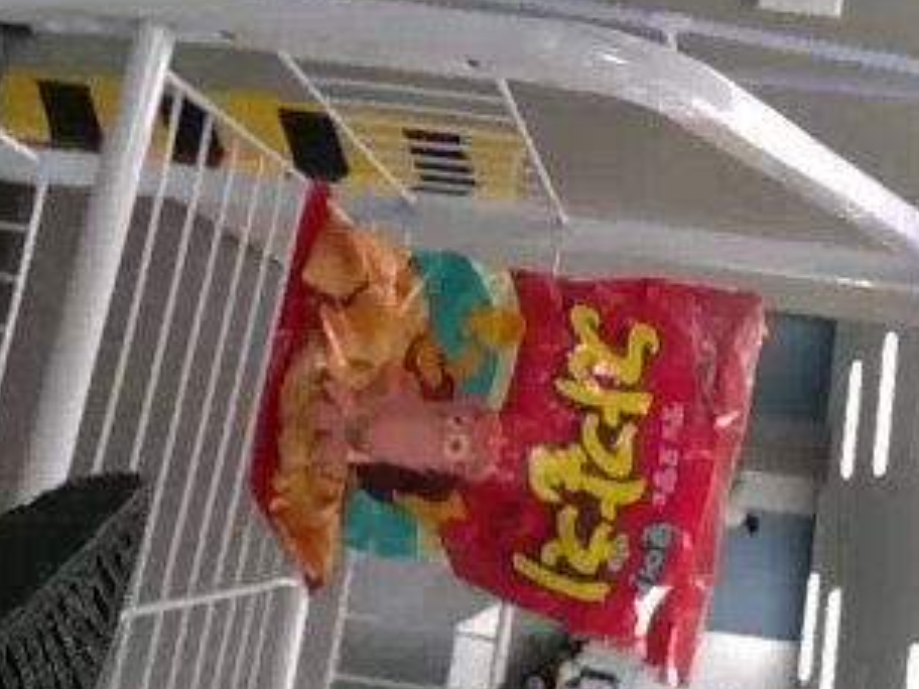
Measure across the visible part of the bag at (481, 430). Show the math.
Real span ≈ 20.3 cm
Endpoints: (268, 377), (726, 491)
Apparent span = √((726 − 268)² + (491 − 377)²) = 472 px
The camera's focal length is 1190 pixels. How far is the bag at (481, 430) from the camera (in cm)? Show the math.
Depth = focal length × real span ÷ apparent span = 1190 × 20.3 ÷ 472 = 51.2 cm
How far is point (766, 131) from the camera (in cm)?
39.3
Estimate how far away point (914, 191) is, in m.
1.588
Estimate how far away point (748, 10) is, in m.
1.677
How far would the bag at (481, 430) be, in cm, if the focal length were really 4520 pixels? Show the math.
Depth = focal length × real span ÷ apparent span = 4520 × 20.3 ÷ 472 = 194.4 cm
